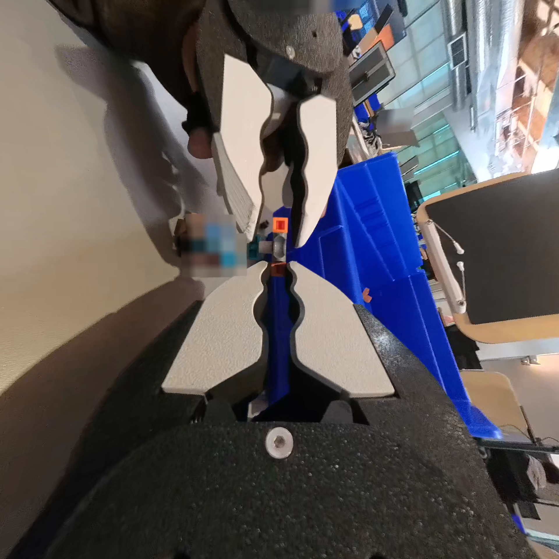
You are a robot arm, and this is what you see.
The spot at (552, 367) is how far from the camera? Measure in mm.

4857mm

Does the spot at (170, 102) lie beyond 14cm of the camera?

yes

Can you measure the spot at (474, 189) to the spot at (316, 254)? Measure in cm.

54.6cm

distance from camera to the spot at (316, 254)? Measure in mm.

199mm

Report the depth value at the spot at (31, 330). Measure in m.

0.108m

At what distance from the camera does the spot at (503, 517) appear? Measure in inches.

1.7in

